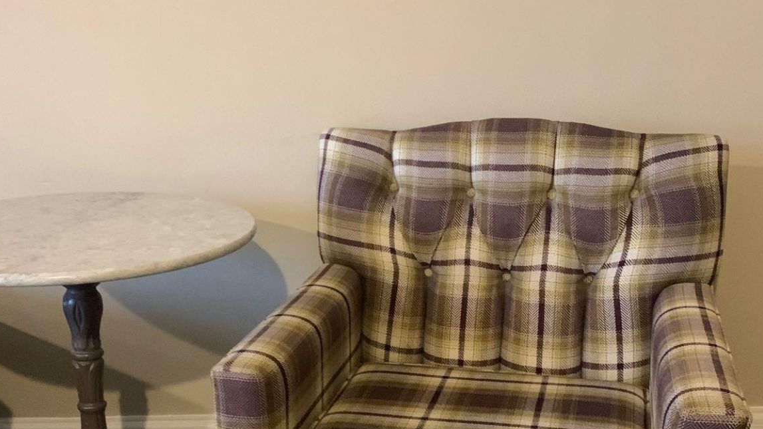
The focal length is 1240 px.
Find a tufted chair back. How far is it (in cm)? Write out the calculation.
Location: (518, 241)
Opposite edges: (318, 237), (721, 237)
Apparent size = 721 − 318 = 403 px
True size ≈ 63.9 cm
Distance = focal length × true size / apparent size = 1240 × 63.9 / 403 = 196.6 cm
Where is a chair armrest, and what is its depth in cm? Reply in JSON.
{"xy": [694, 406], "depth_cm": 153.6}
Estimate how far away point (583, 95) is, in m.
2.115
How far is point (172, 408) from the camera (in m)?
2.362
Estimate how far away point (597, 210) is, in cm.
192.9
